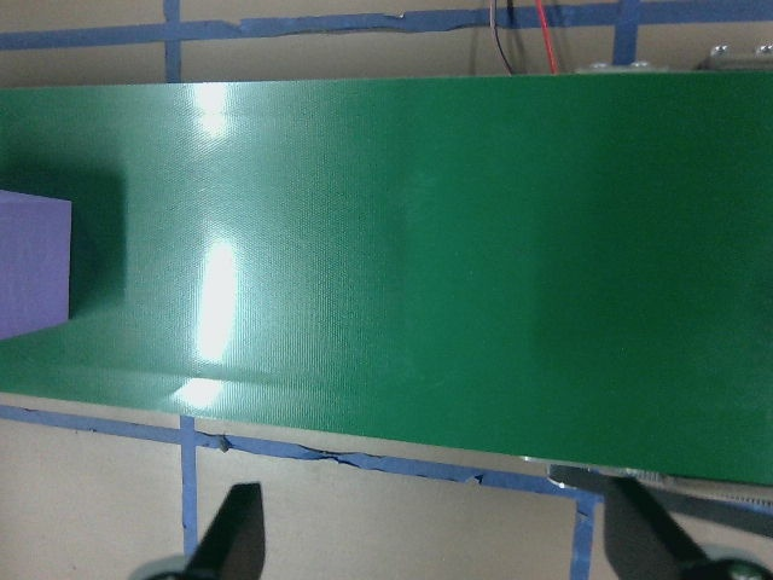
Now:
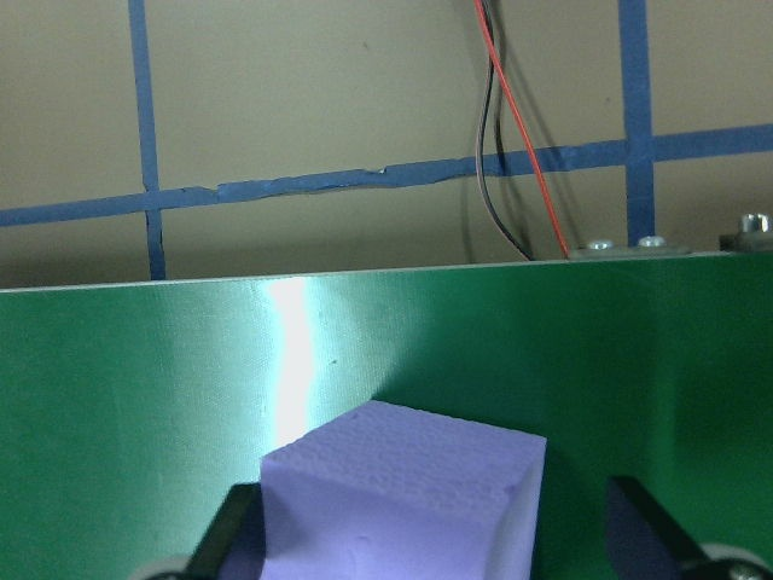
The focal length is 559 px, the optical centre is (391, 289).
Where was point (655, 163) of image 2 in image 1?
[639, 25]
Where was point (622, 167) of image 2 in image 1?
[612, 27]
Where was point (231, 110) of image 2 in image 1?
out of view
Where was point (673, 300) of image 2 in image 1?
[653, 106]
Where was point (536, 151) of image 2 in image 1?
[543, 7]
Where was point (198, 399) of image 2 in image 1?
[235, 191]
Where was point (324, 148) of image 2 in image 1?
out of view
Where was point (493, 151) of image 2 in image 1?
[504, 5]
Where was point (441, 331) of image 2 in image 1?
[462, 130]
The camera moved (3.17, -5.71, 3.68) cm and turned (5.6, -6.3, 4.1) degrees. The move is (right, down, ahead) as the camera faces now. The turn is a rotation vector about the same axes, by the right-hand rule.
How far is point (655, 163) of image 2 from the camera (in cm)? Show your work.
Match in image 1: (639, 25)
Lens distortion: small
With the camera's turn undone = (639, 25) rotated by (-5.6, 6.3, -4.1) degrees = (686, 58)
Disparity in y = 58 - 163 = -105 px
Pixels from centre = 58 - 289 = -231 px
Depth = (focal length * move down - pixels from centre * move ahead) / disparity = (559 * (-5.71) - (-231) * 3.68) / (-105) = (-3191.89 - (-850.08)) / (-105) = -2341.81 / (-105) = 22.3 cm
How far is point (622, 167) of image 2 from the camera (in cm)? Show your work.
Match in image 1: (612, 27)
Lens distortion: small
With the camera's turn undone = (612, 27) rotated by (-5.6, 6.3, -4.1) degrees = (657, 63)
Disparity in y = 63 - 167 = -104 px
Pixels from centre = 63 - 289 = -226 px
Depth = (focal length * move down - pixels from centre * move ahead) / disparity = (559 * (-5.71) - (-226) * 3.68) / (-104) = (-3191.89 - (-831.68)) / (-104) = -2360.21 / (-104) = 22.7 cm
